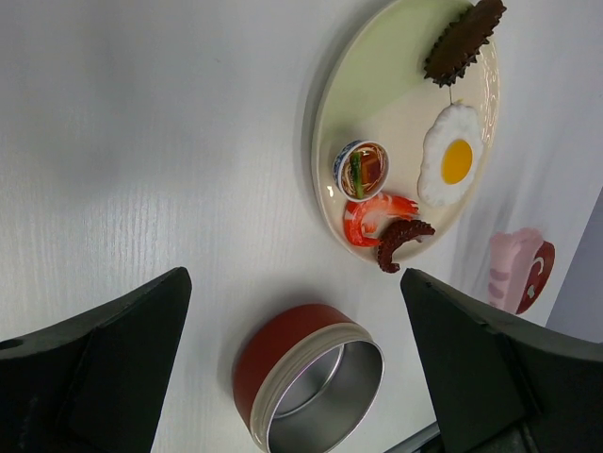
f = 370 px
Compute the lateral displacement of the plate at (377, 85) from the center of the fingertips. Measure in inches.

right 2.1 in

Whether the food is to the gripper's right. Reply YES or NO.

YES

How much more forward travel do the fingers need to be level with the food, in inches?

6.7 in

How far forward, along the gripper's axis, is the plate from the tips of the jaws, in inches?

6.3 in

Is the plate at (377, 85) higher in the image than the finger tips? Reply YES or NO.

YES

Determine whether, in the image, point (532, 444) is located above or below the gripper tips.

below

